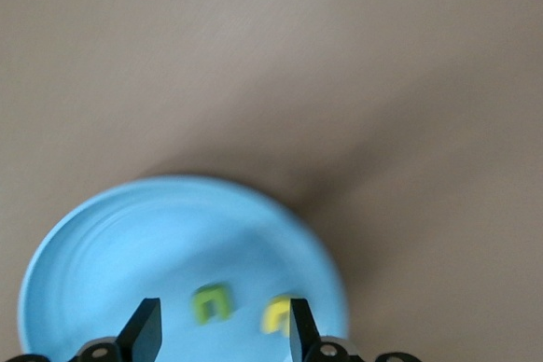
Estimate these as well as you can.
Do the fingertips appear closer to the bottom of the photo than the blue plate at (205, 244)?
Yes.
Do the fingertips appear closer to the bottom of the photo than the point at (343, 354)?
No.
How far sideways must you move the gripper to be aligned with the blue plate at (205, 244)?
From here, 1.6 centimeters left.
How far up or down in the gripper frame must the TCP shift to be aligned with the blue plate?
That's 1.5 centimeters up, gripper frame.
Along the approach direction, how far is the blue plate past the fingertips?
It's 6.5 centimeters.
